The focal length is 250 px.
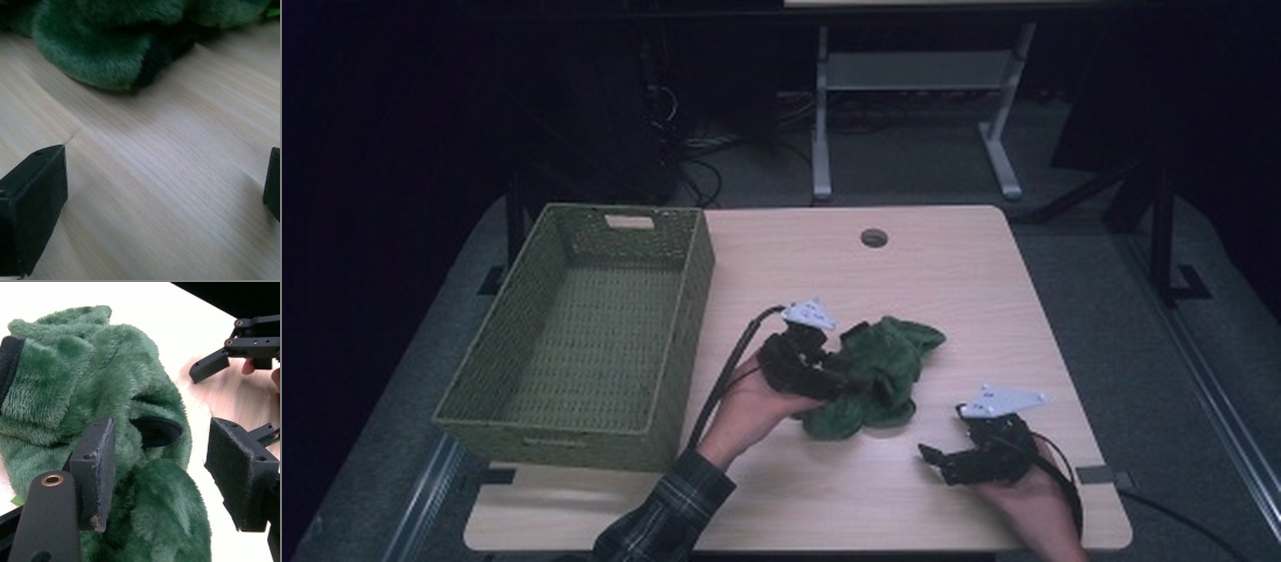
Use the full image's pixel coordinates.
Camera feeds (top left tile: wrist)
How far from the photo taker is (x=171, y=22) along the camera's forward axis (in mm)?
122

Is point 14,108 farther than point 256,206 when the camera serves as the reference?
Yes

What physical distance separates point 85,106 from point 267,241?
0.098m

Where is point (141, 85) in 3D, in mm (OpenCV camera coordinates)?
(1, -27, 125)

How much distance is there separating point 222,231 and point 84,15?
0.116 metres

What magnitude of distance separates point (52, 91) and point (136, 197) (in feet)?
0.232

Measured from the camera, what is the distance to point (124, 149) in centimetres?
11.4

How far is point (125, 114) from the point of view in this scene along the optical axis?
4.84 inches

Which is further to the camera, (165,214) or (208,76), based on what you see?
(208,76)

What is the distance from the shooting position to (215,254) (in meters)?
0.094

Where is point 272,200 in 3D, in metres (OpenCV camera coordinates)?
(0.043, 0.020, 0.082)

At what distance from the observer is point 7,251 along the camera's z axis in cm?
6.0

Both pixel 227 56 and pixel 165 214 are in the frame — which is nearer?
pixel 165 214

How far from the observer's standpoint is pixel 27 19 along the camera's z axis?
0.140 m

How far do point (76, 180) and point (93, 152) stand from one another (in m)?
0.015

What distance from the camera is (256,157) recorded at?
0.111 m

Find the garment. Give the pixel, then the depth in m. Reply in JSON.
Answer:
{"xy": [105, 40], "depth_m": 0.124}

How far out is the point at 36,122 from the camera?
0.122m
